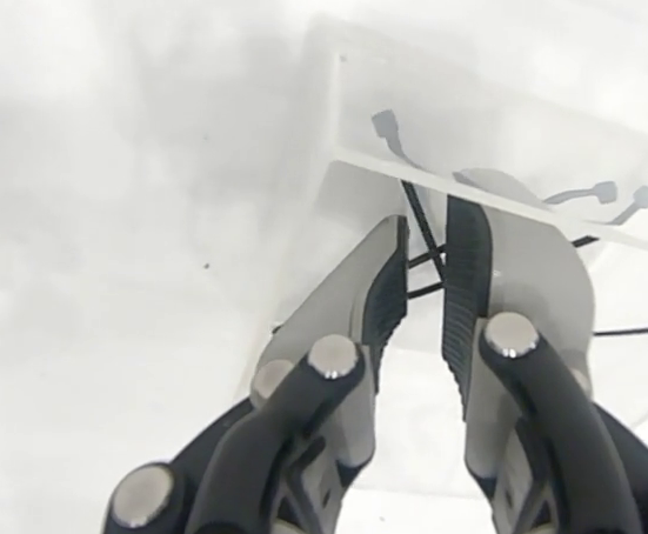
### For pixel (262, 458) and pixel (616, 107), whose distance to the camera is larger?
pixel (616, 107)

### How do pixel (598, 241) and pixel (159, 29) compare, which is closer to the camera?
pixel (159, 29)

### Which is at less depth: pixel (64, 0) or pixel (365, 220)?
pixel (64, 0)

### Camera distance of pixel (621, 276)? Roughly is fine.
14 cm

